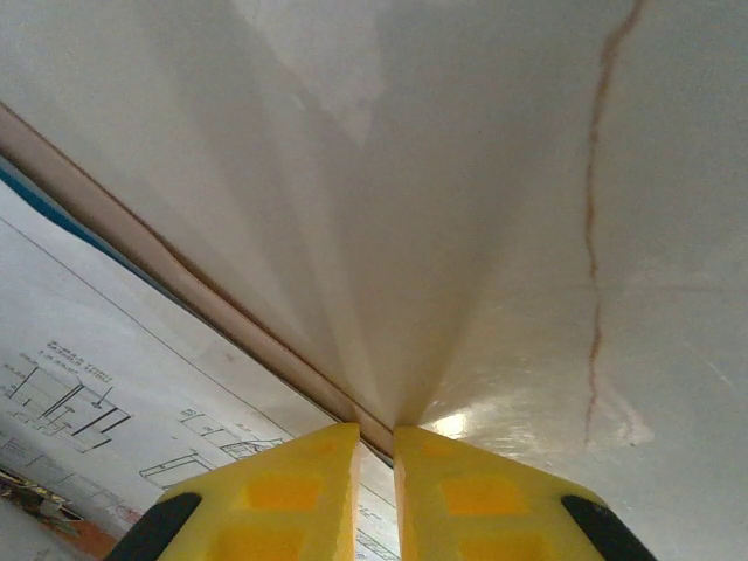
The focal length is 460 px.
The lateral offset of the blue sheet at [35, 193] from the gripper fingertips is 6 cm to the left.
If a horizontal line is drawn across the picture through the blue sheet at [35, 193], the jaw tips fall below it.
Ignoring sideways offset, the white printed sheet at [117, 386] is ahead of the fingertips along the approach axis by 2 cm.
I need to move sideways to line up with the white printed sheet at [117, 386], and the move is 6 cm to the left.
